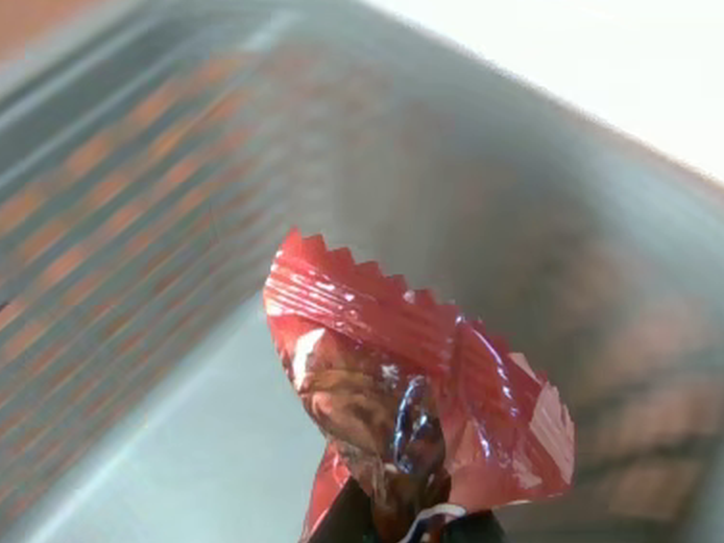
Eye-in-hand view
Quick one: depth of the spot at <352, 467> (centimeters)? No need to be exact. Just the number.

9

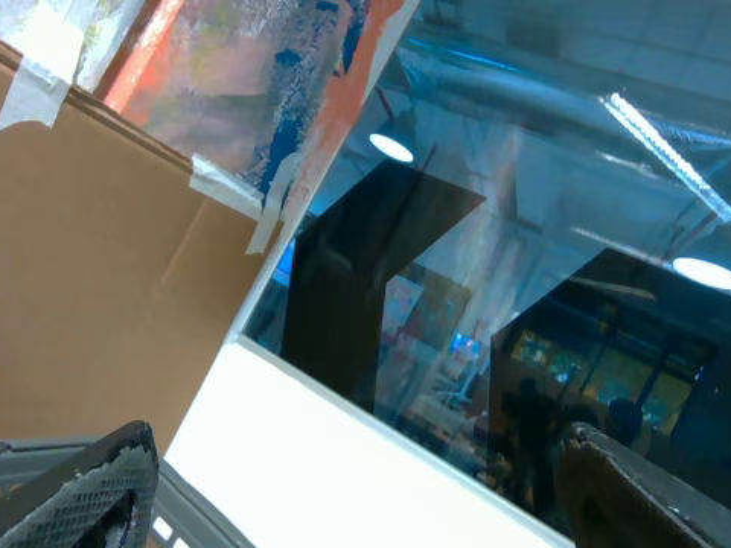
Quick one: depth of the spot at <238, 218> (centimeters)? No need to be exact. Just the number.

79

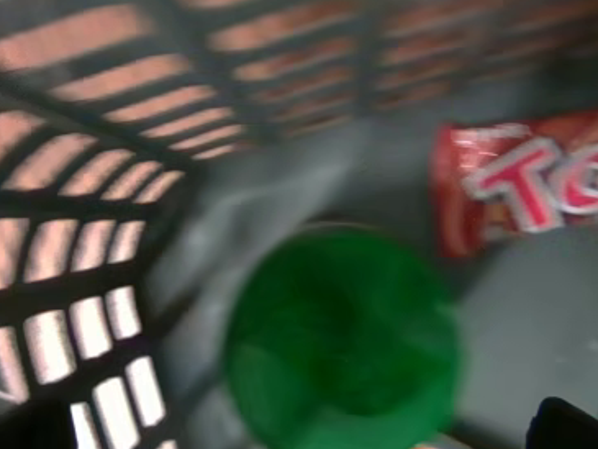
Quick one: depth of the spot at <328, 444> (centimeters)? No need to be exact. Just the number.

14

